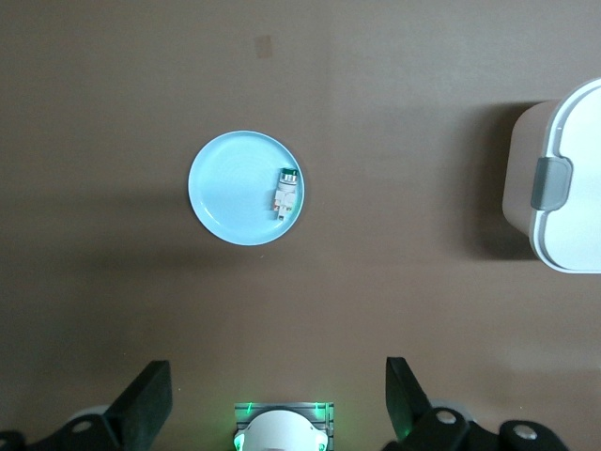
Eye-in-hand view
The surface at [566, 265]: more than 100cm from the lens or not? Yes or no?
No.
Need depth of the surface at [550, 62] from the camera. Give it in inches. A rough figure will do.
21in.
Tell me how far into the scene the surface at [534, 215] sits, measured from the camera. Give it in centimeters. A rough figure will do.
45cm.
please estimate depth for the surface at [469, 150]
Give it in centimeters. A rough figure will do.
57cm.
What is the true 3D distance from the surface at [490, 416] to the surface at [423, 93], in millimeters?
635mm.
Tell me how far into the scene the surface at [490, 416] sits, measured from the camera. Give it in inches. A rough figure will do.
28in.
